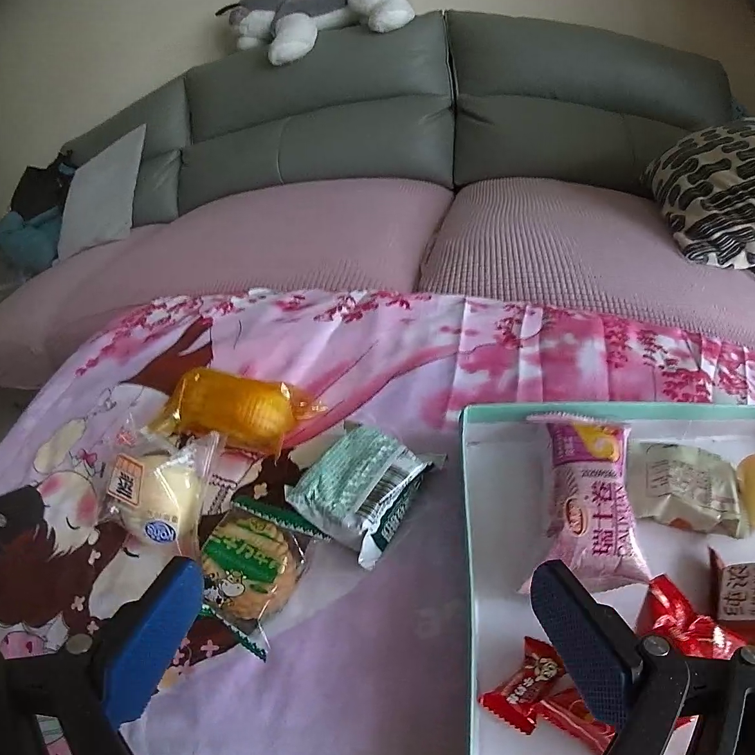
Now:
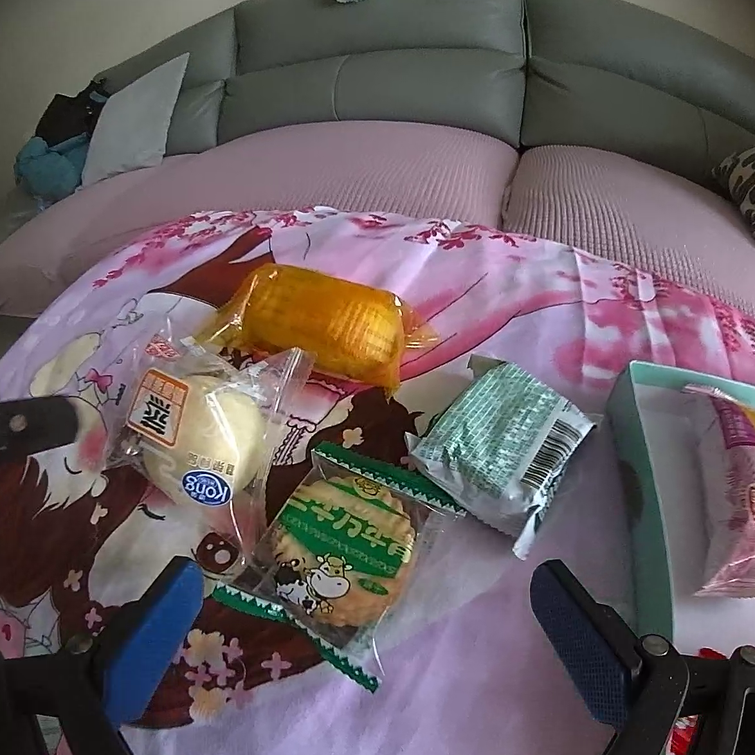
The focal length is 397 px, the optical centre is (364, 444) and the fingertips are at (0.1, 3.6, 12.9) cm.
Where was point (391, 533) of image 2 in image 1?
[273, 554]
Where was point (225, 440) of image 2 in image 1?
[170, 499]
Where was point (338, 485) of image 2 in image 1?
[241, 524]
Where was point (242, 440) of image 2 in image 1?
[181, 499]
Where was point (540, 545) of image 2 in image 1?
[388, 559]
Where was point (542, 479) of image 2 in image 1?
[370, 511]
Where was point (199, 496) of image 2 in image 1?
[156, 538]
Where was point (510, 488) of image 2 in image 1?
[347, 519]
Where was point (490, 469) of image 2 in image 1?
[334, 507]
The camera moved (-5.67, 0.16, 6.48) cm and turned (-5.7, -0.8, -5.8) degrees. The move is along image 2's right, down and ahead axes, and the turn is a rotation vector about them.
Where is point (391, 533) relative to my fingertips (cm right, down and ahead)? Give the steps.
Match in image 1: (273, 554)
Lens distortion: small
With the camera's turn undone = (273, 554) rotated by (5.7, 0.8, 5.8) degrees = (272, 503)
Disparity in x = 272 − 391 = -119 px
Pixels from centre = 272 − 364 = -92 px
Depth = (focal length × move right − pixels from centre × move ahead) ÷ disparity = (397 × (-5.67) − (-92) × 6.48) ÷ (-119) = (-2250.99 − (-596.16)) ÷ (-119) = -1654.83 ÷ (-119) = 13.9 cm
Right of the camera = (x − centre x) × depth ÷ focal length = (391 − 364) × 13.9 ÷ 397 = 0.9 cm
Down from the camera = (y − centre y) × depth ÷ focal length = (533 − 444) × 13.9 ÷ 397 = 3.1 cm
From the fingertips = (right, down, depth) − fingertips = (0.9, 3.1, 13.9) − (0.1, 3.6, 12.9) = (0.8, -0.5, 1.0) cm
Between the fingers? maybe
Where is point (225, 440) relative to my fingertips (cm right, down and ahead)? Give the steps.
Match in image 1: (170, 499)
Lens distortion: too large to triangulate
Estimated depth ≈ 14.3 cm
Right of the camera ≈ -5.2 cm
Down from the camera ≈ -0.2 cm
From the fingertips = (right, down, depth) − fingertips = (-5.2, -0.2, 14.3) − (0.1, 3.6, 12.9) = (-5.3, -3.8, 1.4) cm
Between the fingers? no
